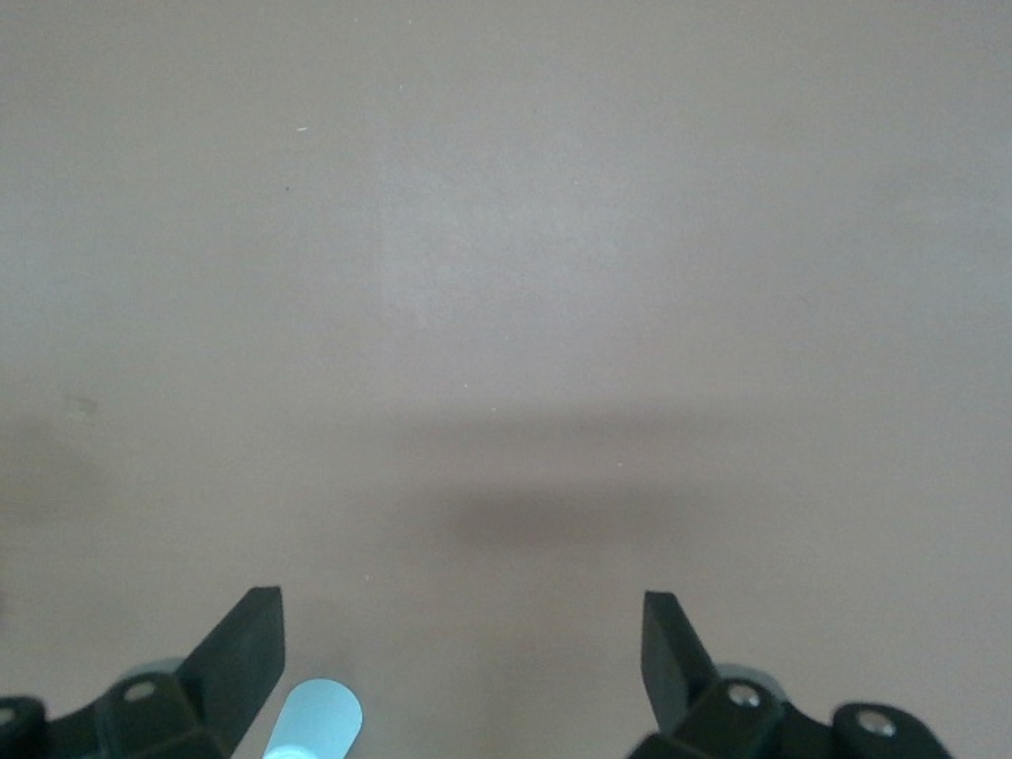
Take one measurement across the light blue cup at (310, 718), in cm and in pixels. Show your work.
Actual size ~ 7.7 cm
Endpoints: (279, 718), (362, 718)
Size in pixels = 362 - 279 = 83 px
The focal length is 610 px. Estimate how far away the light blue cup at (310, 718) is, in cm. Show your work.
Depth = focal length * actual size / size in pixels = 610 * 7.7 / 83 = 56.6 cm
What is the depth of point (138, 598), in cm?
57.4
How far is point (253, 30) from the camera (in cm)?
51.3
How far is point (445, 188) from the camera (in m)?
0.525
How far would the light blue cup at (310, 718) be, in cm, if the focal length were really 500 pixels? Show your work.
Depth = focal length * actual size / size in pixels = 500 * 7.7 / 83 = 46.4 cm
